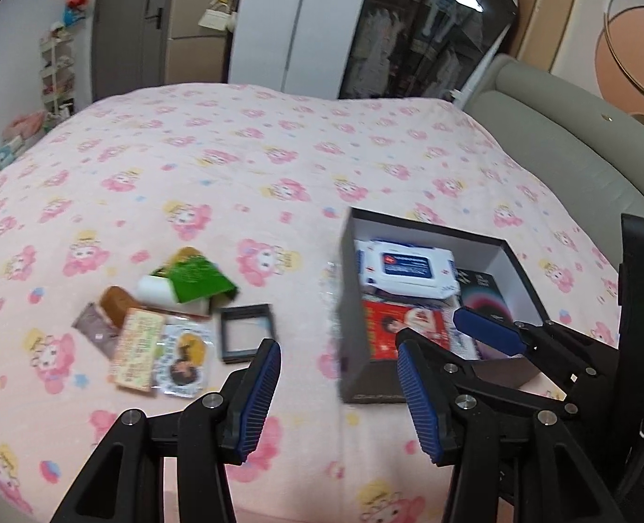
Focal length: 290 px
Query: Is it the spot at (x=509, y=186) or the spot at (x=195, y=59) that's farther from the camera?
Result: the spot at (x=195, y=59)
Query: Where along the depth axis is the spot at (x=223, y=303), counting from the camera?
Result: roughly 36.6 cm
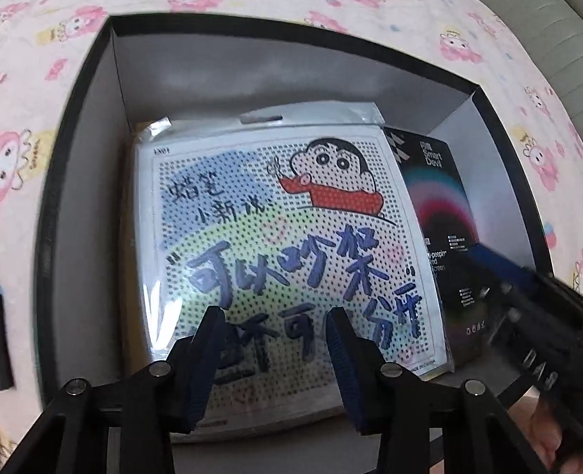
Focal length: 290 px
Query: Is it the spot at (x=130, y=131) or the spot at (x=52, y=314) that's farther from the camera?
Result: the spot at (x=130, y=131)
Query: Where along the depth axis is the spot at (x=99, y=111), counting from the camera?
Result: roughly 12.0 cm
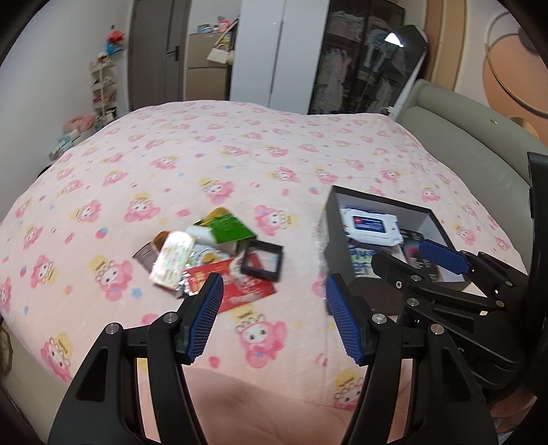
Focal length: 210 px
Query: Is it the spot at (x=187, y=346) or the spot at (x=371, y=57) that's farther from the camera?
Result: the spot at (x=371, y=57)
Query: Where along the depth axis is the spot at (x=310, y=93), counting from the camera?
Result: roughly 173.2 cm
